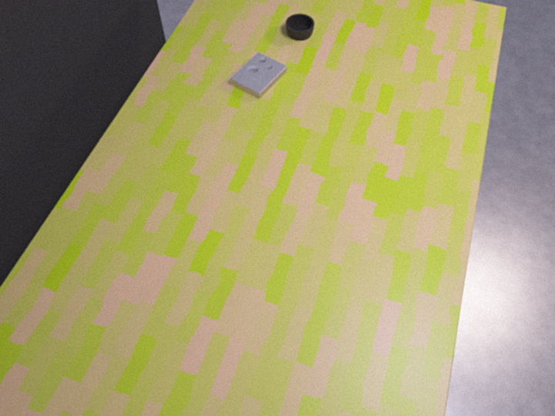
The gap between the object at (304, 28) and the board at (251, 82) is 3.6 in.
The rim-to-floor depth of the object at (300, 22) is 1.0 in.
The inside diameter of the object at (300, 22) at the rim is 2.3 in.
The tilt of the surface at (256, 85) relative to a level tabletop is 0 deg.
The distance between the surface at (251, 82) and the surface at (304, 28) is 9.0 in.
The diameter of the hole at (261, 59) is 0.8 in.
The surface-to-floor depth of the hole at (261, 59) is 0.4 in.
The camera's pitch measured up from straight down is 32 deg.
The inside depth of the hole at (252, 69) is 0.3 in.
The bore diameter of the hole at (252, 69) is 1.0 in.
